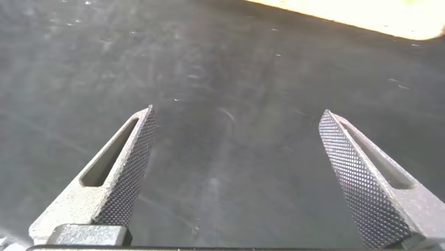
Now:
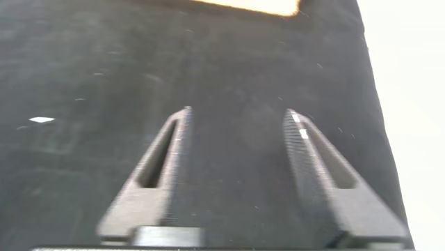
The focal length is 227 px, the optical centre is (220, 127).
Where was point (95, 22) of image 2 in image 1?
[180, 36]
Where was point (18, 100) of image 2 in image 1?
[109, 117]
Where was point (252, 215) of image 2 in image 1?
out of view
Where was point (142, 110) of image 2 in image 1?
[212, 151]
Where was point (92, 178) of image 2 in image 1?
[159, 210]
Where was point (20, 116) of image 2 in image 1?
[110, 134]
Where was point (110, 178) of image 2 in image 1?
[174, 215]
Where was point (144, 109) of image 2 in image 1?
[214, 149]
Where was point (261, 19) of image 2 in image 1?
[380, 45]
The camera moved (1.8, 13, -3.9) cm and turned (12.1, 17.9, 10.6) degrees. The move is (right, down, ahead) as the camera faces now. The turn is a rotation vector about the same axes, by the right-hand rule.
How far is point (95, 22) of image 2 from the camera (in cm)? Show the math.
Same point in image 1: (180, 36)
Lens distortion: small
Corrected for the turn = (180, 36) rotated by (-12.1, -17.9, -10.6) degrees = (92, 97)
Parallax in y = 97 - 22 = 75 px
Pixels from centre = 97 - 127 = -30 px
Depth = (focal length * move down - pixels from centre * move ahead) / parallax = (227 * 13 - (-30) * (-3.9)) / 75 = (2951 - 117) / 75 = 2834 / 75 = 37.8 cm
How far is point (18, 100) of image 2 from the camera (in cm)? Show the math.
Same point in image 1: (109, 117)
Lens distortion: small
Corrected for the turn = (109, 117) rotated by (-12.1, -17.9, -10.6) degrees = (2, 204)
Parallax in y = 204 - 100 = 104 px
Pixels from centre = 204 - 127 = 77 px
Depth = (focal length * move down - pixels from centre * move ahead) / parallax = (227 * 13 - 77 * (-3.9)) / 104 = (2951 - (-300.3)) / 104 = 3251.3 / 104 = 31.3 cm
